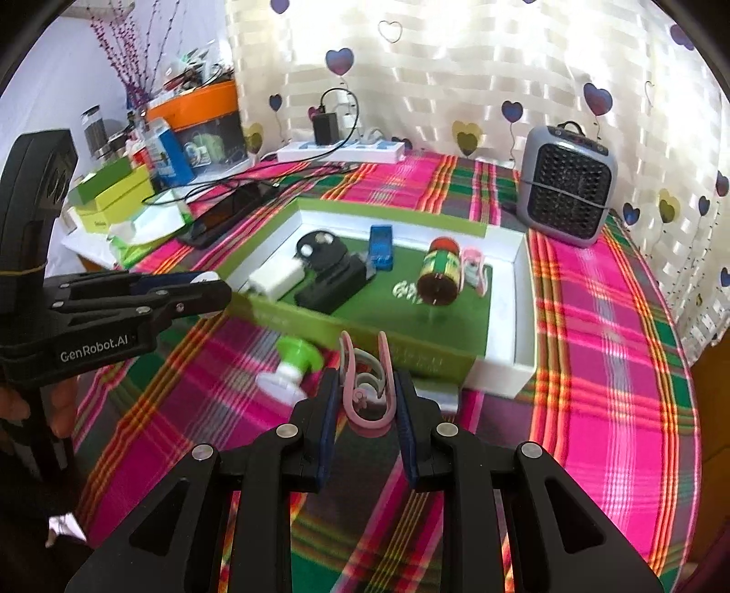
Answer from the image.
Which is nearest the camera out of pixel <362, 125> and pixel <376, 501>? Answer in a sentence.
Answer: The nearer one is pixel <376, 501>.
Given pixel <530, 107> and pixel <289, 339>, return the one closer to the camera. Answer in a sentence.
Answer: Pixel <289, 339> is the nearer one.
Which is the far one, pixel <340, 186> or pixel <321, 520>? Answer in a sentence.
Answer: Pixel <340, 186> is the more distant one.
What's the distance from my viewpoint to pixel <481, 83>? Round it. Tell me briefly.
Answer: 14 in from the camera.
